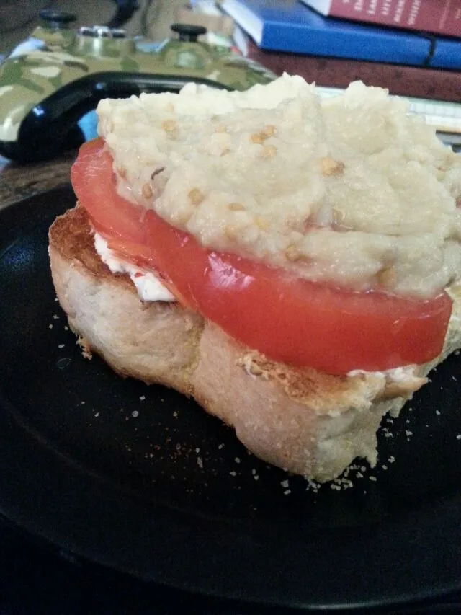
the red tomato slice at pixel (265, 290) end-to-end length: 7.3cm
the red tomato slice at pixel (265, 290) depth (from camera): 16.2cm
